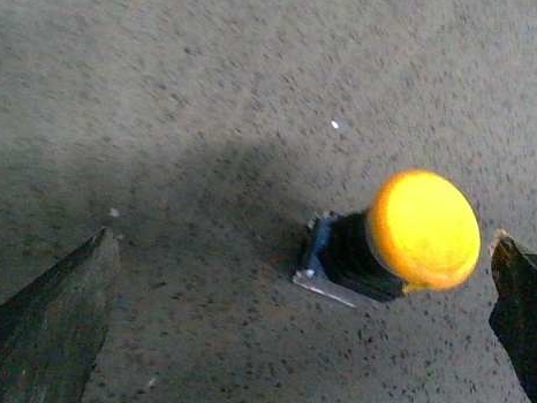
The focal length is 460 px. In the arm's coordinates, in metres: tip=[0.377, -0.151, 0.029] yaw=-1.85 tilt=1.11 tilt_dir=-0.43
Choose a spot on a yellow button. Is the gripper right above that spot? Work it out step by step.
Yellow button: at (425, 234)
Spot straight below the gripper: (207, 330)
Offset right in the picture ≈ 0.049 m
Offset up in the picture ≈ 0.016 m
Picture right, in the arm's axes = (cos(yaw), sin(yaw)) = (cos(-1.85), sin(-1.85)) = (-0.276, -0.961)
Picture up, in the arm's axes = (-sin(yaw), cos(yaw)) = (0.961, -0.276)
Move = offset right × picture right + offset up × picture up = 0.049 × (-0.276, -0.961) + 0.016 × (0.961, -0.276) = (0.002, -0.052) m
Target = tip + move = (0.377, -0.151) + (0.002, -0.052) = (0.379, -0.203) m
Distance to move = √(0.002² + (-0.052)²) = 0.052 m
Lined up (within 0.02 m)? 0.052 ≥ 0.02, so no
